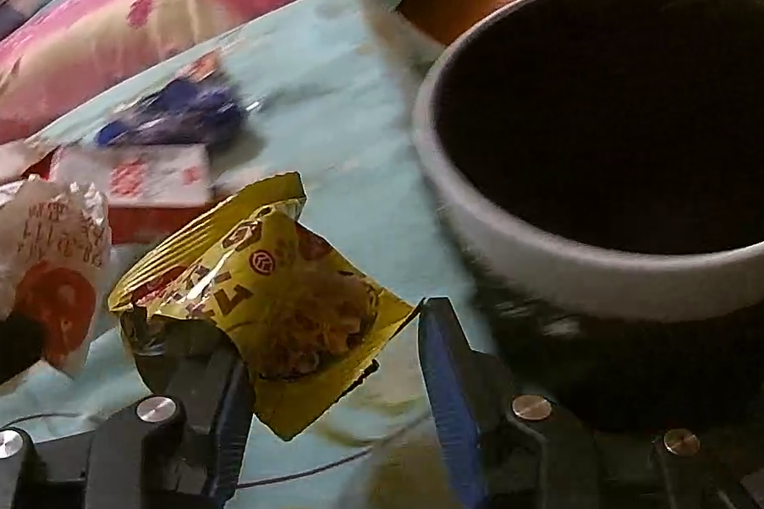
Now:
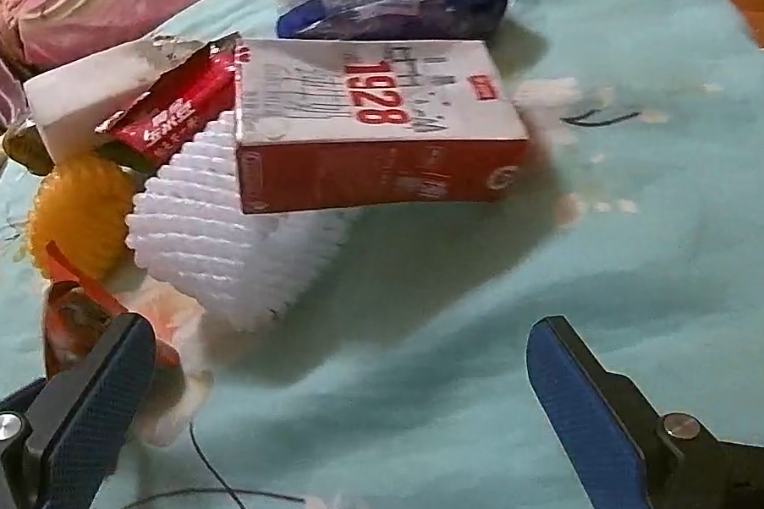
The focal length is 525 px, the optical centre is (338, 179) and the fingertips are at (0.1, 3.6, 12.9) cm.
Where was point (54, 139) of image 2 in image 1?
out of view
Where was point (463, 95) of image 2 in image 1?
[176, 180]
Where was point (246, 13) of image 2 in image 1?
[96, 122]
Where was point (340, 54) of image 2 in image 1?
[113, 157]
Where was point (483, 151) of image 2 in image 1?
[181, 213]
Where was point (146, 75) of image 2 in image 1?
[20, 168]
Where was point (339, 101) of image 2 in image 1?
[105, 184]
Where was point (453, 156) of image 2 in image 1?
[160, 216]
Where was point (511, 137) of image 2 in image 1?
[196, 204]
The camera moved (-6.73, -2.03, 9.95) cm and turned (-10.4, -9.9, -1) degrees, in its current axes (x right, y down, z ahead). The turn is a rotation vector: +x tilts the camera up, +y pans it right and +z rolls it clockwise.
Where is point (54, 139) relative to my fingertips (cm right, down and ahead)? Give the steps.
In image 1: out of view, so can't triangulate
Estimated depth ≈ 20.7 cm
Right of the camera ≈ -12.5 cm
Down from the camera ≈ -1.8 cm
Offset = (right, down, depth) - fingertips = (-12.5, -1.8, 20.7) - (0.1, 3.6, 12.9) = (-12.6, -5.4, 7.8) cm
Would closing now pinch that exact spot? no
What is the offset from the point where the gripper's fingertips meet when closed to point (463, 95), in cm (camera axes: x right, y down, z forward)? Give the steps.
In image 1: (176, 180)
Lens distortion: small
With the camera's turn undone = (176, 180) rotated by (10.4, 9.9, 1) degrees = (270, 83)
Parallax in x = 270 - 463 = -193 px
Pixels from centre = 270 - 338 = -68 px
Depth = (focal length × move right - pixels from centre × move ahead) / parallax = (525 × (-6.73) - (-68) × 9.95) / (-193) = (-3533.25 - (-676.6)) / (-193) = -2856.65 / (-193) = 14.8 cm
Right of the camera = (x - centre x) × depth / focal length = (463 - 338) × 14.8 / 525 = 3.5 cm
Down from the camera = (y - centre y) × depth / focal length = (95 - 179) × 14.8 / 525 = -2.4 cm
Offset = (right, down, depth) - fingertips = (3.5, -2.4, 14.8) - (0.1, 3.6, 12.9) = (3.4, -6.0, 1.9) cm
Would closing now pinch that exact spot? no
